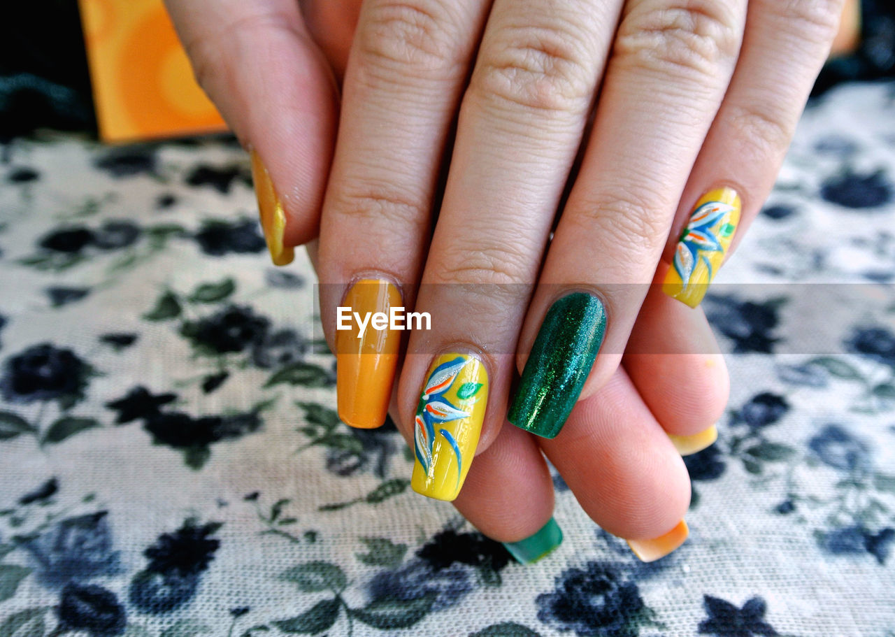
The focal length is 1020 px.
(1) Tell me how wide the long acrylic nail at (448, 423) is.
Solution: 0.009 m
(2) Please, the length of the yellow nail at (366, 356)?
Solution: 0.022 m
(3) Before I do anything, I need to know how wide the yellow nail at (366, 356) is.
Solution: 0.009 m
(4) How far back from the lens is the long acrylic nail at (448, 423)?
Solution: 0.143 m
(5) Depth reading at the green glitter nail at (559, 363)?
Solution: 0.145 m
